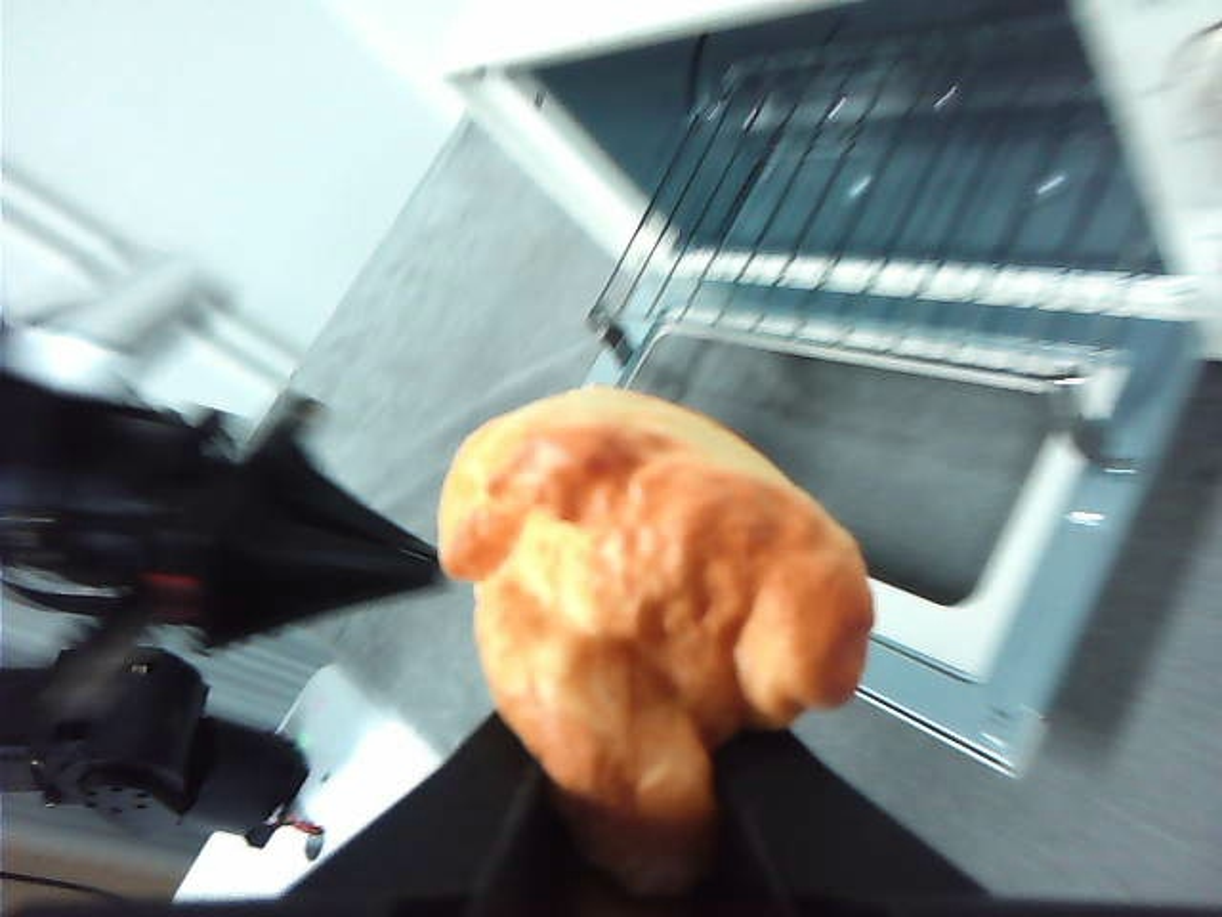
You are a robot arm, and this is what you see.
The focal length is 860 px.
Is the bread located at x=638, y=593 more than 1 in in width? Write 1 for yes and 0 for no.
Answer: 1
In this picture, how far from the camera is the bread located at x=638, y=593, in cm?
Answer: 8.3 cm
